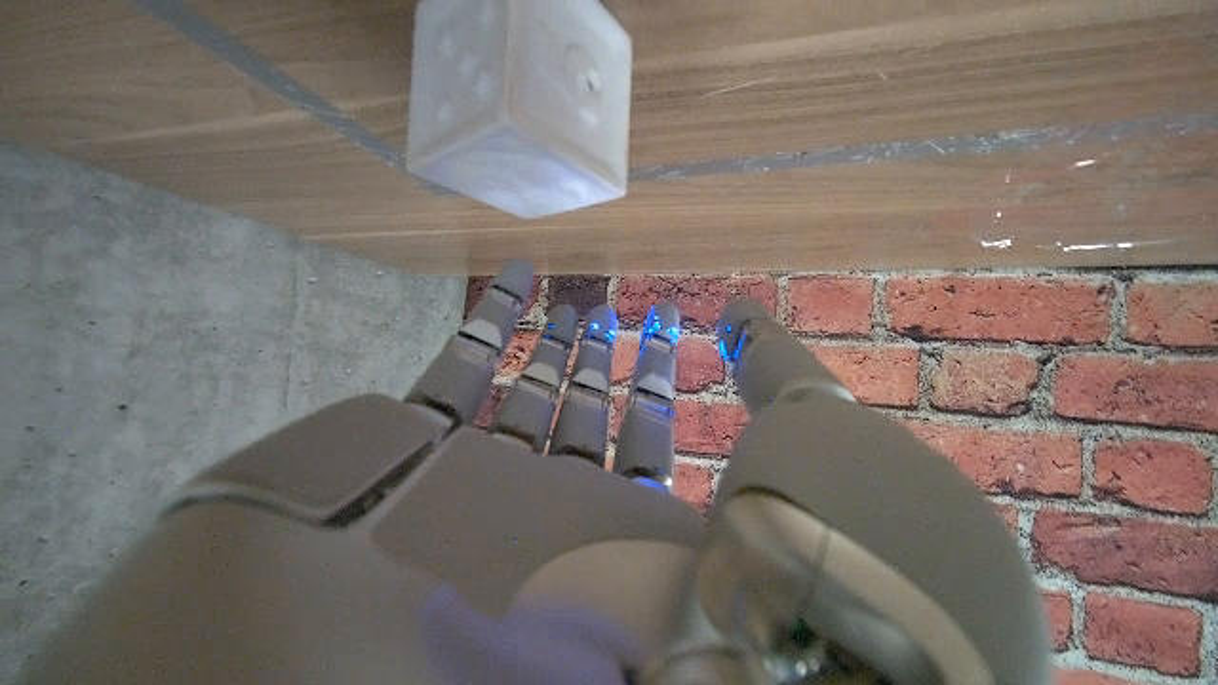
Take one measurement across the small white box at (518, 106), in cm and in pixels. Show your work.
Physical span ~ 7.0 cm
Opposite edges: (410, 102), (629, 112)
Span in the image = sqrt((629 - 410)**2 + (112 - 102)**2) = 219 px
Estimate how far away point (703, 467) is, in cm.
49.4
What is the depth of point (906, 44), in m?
0.147
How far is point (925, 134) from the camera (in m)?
0.199
